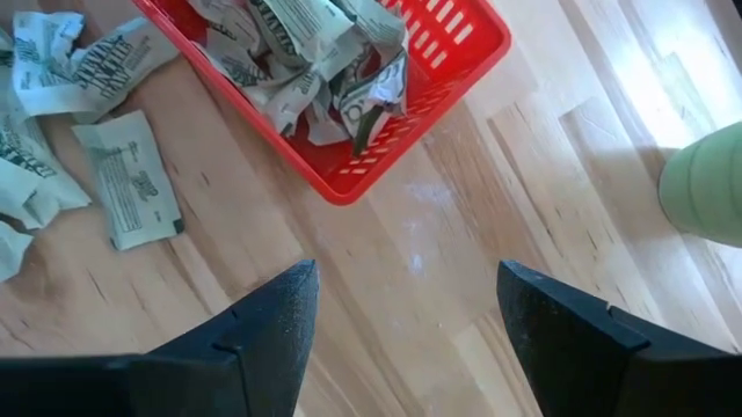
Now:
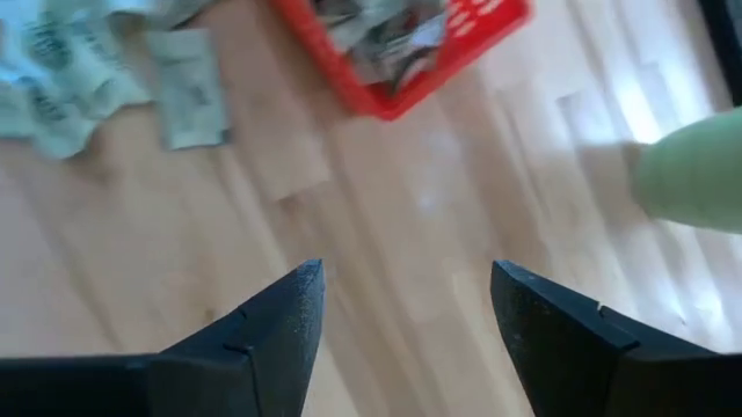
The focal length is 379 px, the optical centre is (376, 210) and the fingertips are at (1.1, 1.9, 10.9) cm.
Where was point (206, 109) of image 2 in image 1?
[152, 200]
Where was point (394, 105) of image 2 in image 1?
[352, 186]
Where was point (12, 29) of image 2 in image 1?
out of view
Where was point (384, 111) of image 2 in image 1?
[340, 196]
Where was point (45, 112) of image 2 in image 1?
out of view
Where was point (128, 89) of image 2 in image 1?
[61, 195]
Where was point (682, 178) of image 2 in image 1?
[718, 197]
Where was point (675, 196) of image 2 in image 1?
[712, 216]
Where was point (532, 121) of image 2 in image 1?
[532, 145]
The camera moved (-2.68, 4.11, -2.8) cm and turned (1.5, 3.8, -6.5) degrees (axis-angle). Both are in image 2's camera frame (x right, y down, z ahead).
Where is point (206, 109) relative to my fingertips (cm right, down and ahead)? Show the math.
Match in image 1: (152, 200)
Lens distortion: small
Corrected for the turn = (152, 200) rotated by (-1.5, -3.8, 6.5) degrees = (119, 182)
Disparity in x = 119 − 206 = -87 px
Pixels from centre = 119 − 376 = -257 px
Depth = (focal length × move right − pixels from centre × move ahead) ÷ disparity = (379 × (-2.68) − (-257) × (-2.8)) ÷ (-87) = (-1015.72 − 719.6) ÷ (-87) = -1735.32 ÷ (-87) = 19.9 cm
Right of the camera = (x − centre x) × depth ÷ focal length = (206 − 376) × 19.9 ÷ 379 = -8.9 cm
Down from the camera = (y − centre y) × depth ÷ focal length = (109 − 210) × 19.9 ÷ 379 = -5.3 cm
From the fingertips = (right, down, depth) − fingertips = (-8.9, -5.3, 19.9) − (1.1, 1.9, 10.9) = (-10.0, -7.2, 9.0) cm
Between the fingers? no
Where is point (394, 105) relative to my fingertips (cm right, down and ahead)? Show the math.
Match in image 1: (352, 186)
Lens distortion: small
Corrected for the turn = (352, 186) rotated by (-1.5, -3.8, 6.5) degrees = (329, 192)
Disparity in y = 192 − 105 = 87 px
Pixels from centre = 192 − 210 = -18 px
Depth = (focal length × move down − pixels from centre × move ahead) ÷ disparity = (379 × 4.11 − (-18) × (-2.8)) ÷ 87 = (1557.69 − 50.4) ÷ 87 = 1507.29 ÷ 87 = 17.3 cm
Right of the camera = (x − centre x) × depth ÷ focal length = (394 − 376) × 17.3 ÷ 379 = 0.8 cm
Down from the camera = (y − centre y) × depth ÷ focal length = (105 − 210) × 17.3 ÷ 379 = -4.8 cm
From the fingertips = (right, down, depth) − fingertips = (0.8, -4.8, 17.3) − (1.1, 1.9, 10.9) = (-0.3, -6.7, 6.4) cm
Between the fingers? no
